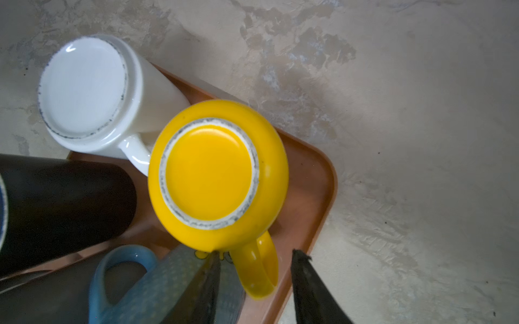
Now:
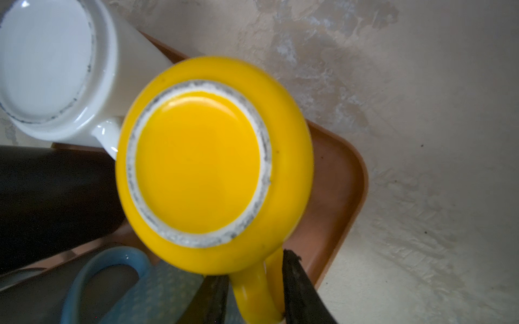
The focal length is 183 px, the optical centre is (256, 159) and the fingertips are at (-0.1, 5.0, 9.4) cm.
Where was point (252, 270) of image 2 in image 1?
[248, 244]
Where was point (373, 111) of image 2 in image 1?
[340, 126]
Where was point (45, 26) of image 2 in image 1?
[87, 65]
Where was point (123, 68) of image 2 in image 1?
[146, 97]
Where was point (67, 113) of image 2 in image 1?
[103, 130]
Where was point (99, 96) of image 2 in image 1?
[128, 118]
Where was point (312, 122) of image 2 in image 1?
[293, 136]
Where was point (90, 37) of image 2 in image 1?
[123, 75]
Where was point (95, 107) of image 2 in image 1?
[123, 126]
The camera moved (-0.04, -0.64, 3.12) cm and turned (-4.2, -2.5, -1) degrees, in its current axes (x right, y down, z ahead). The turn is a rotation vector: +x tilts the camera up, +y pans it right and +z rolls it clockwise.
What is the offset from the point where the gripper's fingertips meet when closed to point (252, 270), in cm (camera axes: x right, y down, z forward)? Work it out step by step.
Match in image 1: (248, 244)
Lens distortion: small
With the camera's turn undone = (248, 244) rotated by (4.2, 2.5, 1) degrees = (255, 228)
Parallax in y = 228 − 270 = -42 px
Pixels from centre = 228 − 159 = 69 px
Depth = (focal length × move down − pixels from centre × move ahead) / parallax = (183 × (-0.64) − 69 × 3.12) / (-42) = (-117.12 − 215.28) / (-42) = -332.4 / (-42) = 7.9 cm
Right of the camera ≈ -0.2 cm
Down from the camera ≈ 4.5 cm
Offset = (right, down, depth) − fingertips = (-0.2, 4.5, 7.9) − (-0.1, 5.0, 9.4) = (-0.1, -0.5, -1.5) cm
Between the fingers? maybe
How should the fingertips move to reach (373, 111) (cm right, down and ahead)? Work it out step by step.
Match in image 1: (340, 126)
Lens distortion: small
With the camera's turn undone = (340, 126) rotated by (4.2, 2.5, 1) degrees = (352, 113)
Parallax in x = 352 − 373 = -21 px
Pixels from centre = 352 − 256 = 96 px
Depth = (focal length × move right − pixels from centre × move ahead) / parallax = (183 × (-0.04) − 96 × 3.12) / (-21) = (-7.32 − 299.52) / (-21) = -306.84 / (-21) = 14.6 cm
Right of the camera ≈ 9.4 cm
Down from the camera ≈ -3.6 cm
Offset = (right, down, depth) − fingertips = (9.4, -3.6, 14.6) − (-0.1, 5.0, 9.4) = (9.5, -8.6, 5.2) cm
Between the fingers? no
